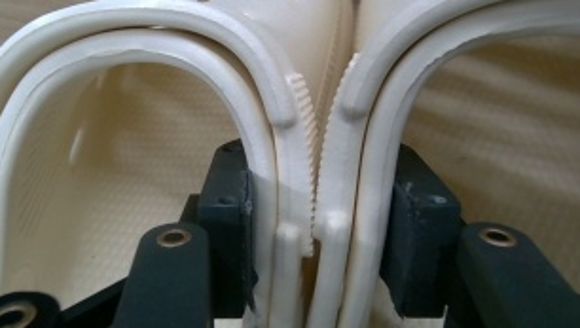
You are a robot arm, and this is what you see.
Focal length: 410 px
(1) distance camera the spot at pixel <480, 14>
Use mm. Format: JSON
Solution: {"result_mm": 74}
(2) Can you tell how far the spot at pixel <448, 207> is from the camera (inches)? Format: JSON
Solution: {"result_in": 2.9}
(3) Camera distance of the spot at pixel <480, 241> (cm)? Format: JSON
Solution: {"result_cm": 7.1}
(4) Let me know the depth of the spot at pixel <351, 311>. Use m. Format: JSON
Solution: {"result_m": 0.089}
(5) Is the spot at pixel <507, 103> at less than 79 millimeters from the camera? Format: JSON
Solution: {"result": false}
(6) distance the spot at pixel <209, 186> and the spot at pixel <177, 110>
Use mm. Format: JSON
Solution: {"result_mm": 119}
